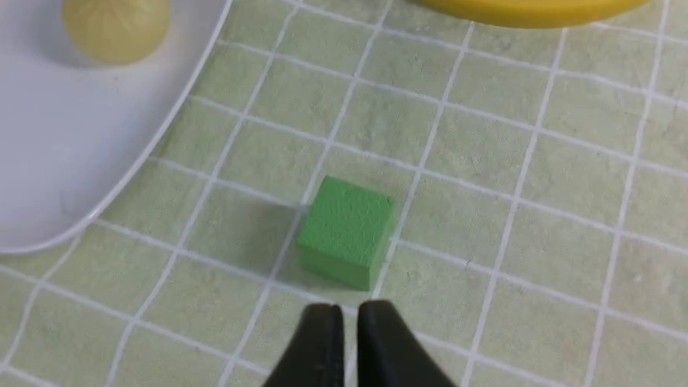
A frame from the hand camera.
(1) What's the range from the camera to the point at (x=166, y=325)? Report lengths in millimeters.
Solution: 311
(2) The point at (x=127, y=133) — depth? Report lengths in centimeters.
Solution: 35.1
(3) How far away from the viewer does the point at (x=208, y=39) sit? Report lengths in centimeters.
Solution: 36.5
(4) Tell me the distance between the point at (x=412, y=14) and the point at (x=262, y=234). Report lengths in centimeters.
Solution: 15.4
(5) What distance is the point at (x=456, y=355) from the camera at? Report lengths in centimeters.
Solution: 30.4
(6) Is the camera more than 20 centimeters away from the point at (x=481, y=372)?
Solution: yep
